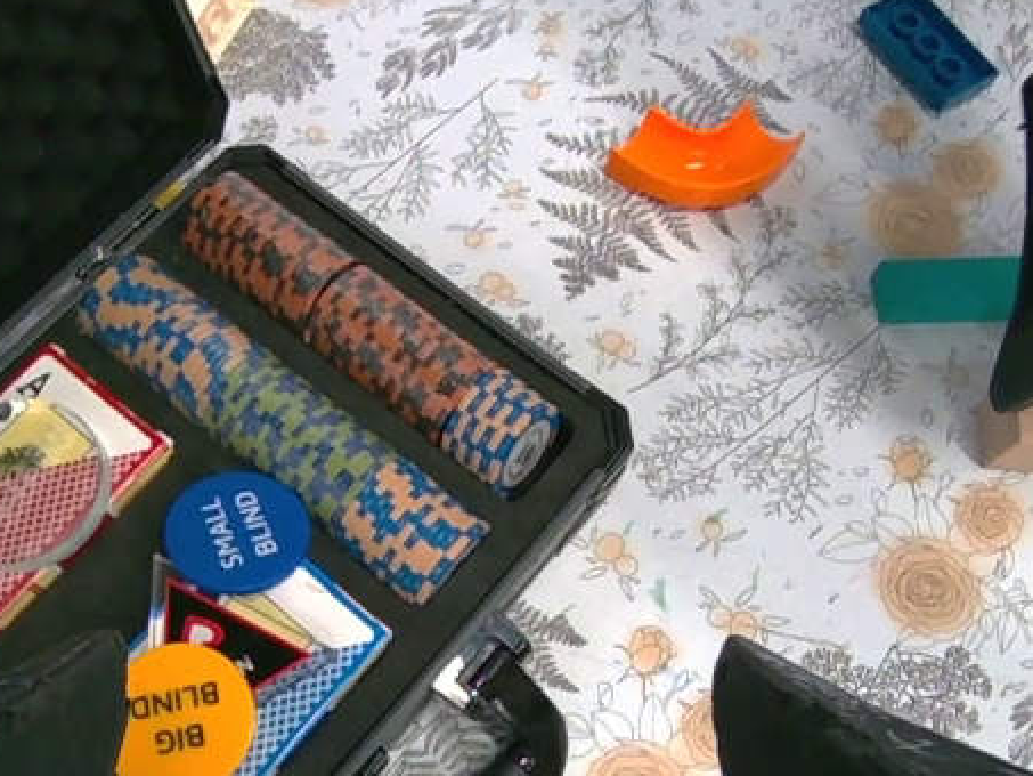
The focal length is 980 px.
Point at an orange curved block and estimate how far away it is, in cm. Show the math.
Pixel: (701, 167)
Edges: (607, 161), (796, 152)
Size in the image = √((796 - 607)² + (161 - 152)²) = 189 px
Physical size ≈ 8.6 cm
Distance from the camera = focal length × physical size / size in the image = 980 × 8.6 / 189 = 44.6 cm
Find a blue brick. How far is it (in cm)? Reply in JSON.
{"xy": [915, 39], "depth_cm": 46.6}
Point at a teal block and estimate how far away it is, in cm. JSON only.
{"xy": [929, 291], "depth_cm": 42.2}
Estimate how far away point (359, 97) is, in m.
0.475
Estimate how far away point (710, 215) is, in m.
0.450
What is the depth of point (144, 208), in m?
0.392
